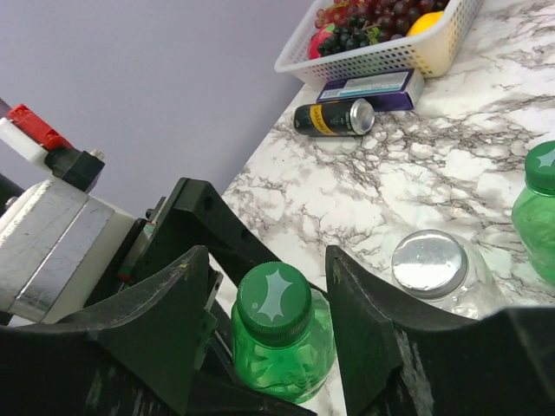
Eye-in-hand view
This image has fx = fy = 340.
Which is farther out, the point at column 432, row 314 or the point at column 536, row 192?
the point at column 536, row 192

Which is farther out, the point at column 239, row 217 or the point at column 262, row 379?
the point at column 239, row 217

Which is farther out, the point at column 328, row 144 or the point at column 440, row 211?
the point at column 328, row 144

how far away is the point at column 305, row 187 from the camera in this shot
around 58.9 centimeters

